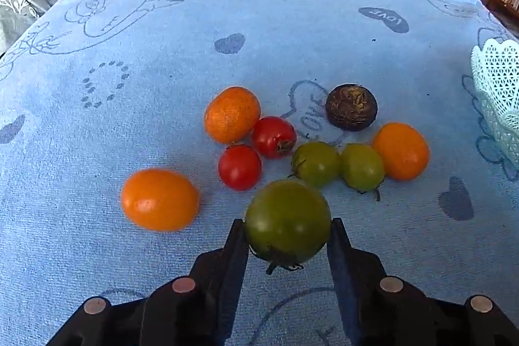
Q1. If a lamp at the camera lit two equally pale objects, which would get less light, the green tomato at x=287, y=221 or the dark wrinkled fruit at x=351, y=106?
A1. the dark wrinkled fruit

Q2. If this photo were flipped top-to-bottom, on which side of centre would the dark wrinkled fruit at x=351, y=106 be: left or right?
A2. right

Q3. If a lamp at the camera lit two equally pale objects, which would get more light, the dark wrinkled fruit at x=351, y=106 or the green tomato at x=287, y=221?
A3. the green tomato

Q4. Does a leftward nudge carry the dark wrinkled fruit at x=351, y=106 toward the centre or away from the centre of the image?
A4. toward the centre

